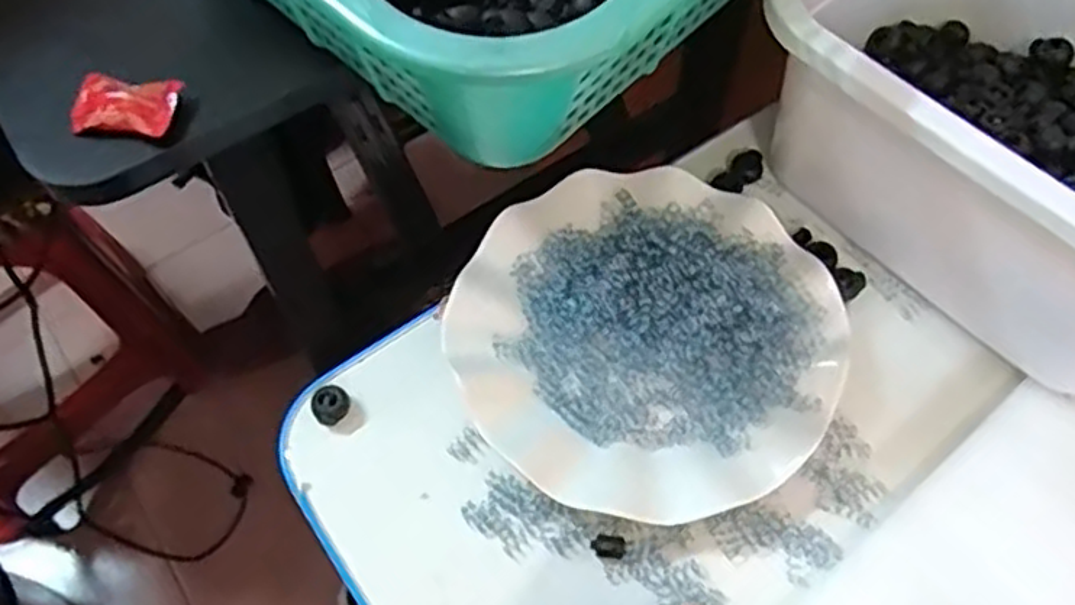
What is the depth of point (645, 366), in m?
0.405
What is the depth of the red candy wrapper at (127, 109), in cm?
36.8
